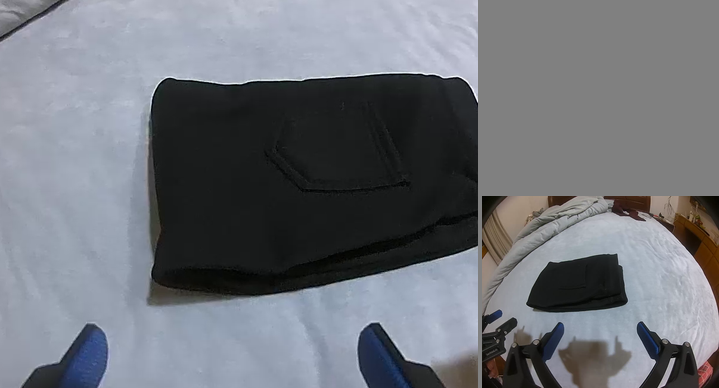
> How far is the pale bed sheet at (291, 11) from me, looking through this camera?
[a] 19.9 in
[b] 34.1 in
[a]
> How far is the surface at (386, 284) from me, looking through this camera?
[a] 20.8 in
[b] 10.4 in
[b]
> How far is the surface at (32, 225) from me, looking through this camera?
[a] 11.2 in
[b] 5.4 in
[a]
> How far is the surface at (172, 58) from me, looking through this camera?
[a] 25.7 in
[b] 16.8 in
[b]
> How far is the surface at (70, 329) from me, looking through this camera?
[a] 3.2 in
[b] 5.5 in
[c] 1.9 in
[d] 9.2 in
[d]
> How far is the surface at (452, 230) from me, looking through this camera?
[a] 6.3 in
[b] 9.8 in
[b]
